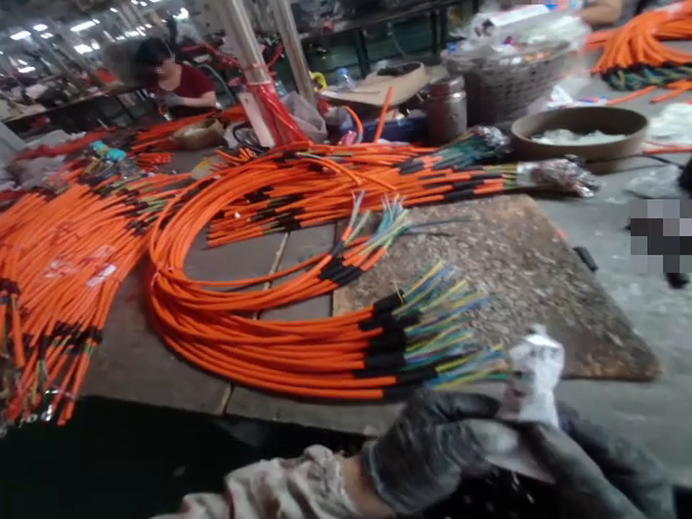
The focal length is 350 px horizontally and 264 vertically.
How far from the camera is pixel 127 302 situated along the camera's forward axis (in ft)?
2.41

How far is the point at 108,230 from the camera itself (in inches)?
29.95

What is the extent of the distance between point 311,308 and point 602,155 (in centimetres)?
68.1

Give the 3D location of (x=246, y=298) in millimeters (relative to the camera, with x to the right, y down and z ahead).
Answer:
(-186, 92, 637)

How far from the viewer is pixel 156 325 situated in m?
0.65

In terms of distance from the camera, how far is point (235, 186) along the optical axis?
817 mm

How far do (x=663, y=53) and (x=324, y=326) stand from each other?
4.490 feet

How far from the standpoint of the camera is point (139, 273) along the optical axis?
2.550 feet

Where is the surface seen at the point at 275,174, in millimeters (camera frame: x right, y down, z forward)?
(-169, -269, 790)

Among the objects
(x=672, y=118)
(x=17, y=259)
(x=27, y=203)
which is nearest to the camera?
(x=17, y=259)

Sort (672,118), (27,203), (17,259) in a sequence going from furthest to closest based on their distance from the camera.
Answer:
(672,118) → (27,203) → (17,259)

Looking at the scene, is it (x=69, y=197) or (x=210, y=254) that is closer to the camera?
(x=69, y=197)

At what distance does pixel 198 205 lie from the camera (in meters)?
0.82

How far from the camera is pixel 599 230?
0.67 m

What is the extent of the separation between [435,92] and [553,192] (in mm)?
354

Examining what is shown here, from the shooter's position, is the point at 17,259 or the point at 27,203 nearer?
the point at 17,259

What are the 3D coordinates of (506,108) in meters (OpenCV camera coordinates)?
(0.364, -0.465, 0.820)

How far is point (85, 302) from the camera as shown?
679 mm

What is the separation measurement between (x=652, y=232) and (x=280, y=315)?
0.71m

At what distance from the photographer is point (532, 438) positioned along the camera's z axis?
0.27 meters

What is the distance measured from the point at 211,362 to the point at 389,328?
11.59 inches

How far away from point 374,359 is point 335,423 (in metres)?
0.11
